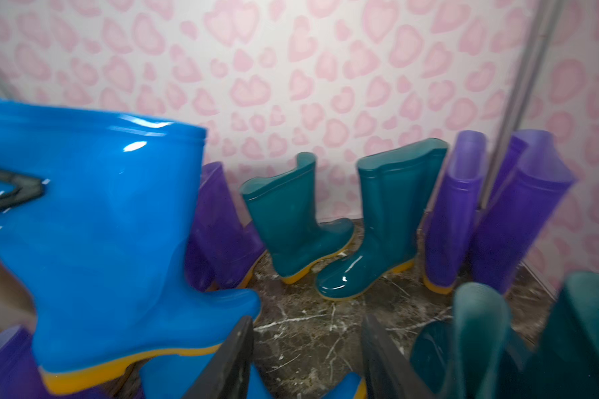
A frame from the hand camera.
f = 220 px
Compared with the jaws, the purple boot at (232, 247) is off to the left.
Compared with the fingertips, the paper-stuffed teal boot at (397, 174) sits off to the side by 15 cm right.
Measured along the approach axis, the fingertips are short of the purple boot at (232, 247) by 34 cm.
